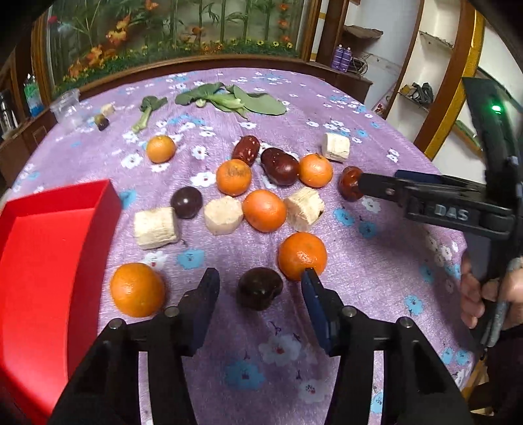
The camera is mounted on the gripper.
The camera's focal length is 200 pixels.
5 cm: is the tangerine at (x=264, y=208) wider than that? Yes or no?
No
what depth is the tangerine at (x=264, y=208) at
Reply in plain English.
From the lens, the tangerine at (x=264, y=208) is about 14.3 cm away.
